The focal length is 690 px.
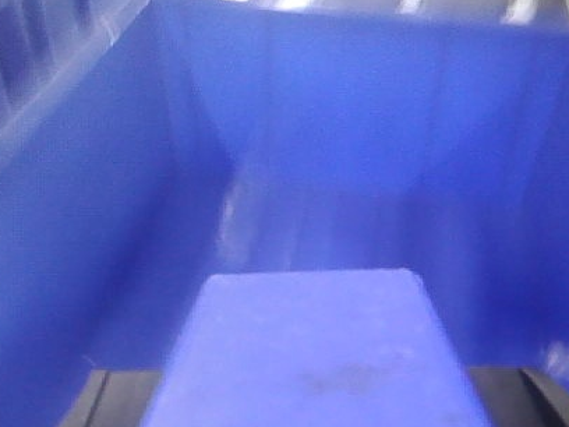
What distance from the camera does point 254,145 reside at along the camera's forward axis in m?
0.59

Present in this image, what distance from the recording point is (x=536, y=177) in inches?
21.46

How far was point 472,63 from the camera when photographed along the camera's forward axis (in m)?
0.52

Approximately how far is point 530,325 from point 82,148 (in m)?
0.33

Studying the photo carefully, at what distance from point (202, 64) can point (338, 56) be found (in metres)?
0.11

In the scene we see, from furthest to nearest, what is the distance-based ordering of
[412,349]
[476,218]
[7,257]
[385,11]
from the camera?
1. [476,218]
2. [385,11]
3. [7,257]
4. [412,349]

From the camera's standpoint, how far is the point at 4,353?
0.37m

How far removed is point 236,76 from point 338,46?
86 millimetres

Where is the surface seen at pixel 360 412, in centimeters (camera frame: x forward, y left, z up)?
(7.6, -0.8, -2.2)

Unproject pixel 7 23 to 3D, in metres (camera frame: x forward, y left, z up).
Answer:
(0.590, 0.229, 0.158)

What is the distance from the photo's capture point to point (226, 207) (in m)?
0.58

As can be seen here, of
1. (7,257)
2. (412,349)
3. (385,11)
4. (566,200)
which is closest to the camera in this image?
(412,349)

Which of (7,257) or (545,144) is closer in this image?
(7,257)

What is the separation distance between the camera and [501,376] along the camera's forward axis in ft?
0.33

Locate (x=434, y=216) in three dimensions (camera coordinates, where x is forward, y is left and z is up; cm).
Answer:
(57.4, -12.6, -0.3)

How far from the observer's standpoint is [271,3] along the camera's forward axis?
52.0cm

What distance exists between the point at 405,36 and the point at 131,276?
271mm

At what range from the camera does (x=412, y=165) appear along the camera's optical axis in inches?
22.59

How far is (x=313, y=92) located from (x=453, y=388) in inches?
19.15

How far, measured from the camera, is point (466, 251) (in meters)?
0.54

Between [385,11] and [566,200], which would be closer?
[566,200]

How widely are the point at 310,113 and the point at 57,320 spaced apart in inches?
10.09

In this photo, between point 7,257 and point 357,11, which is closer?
point 7,257
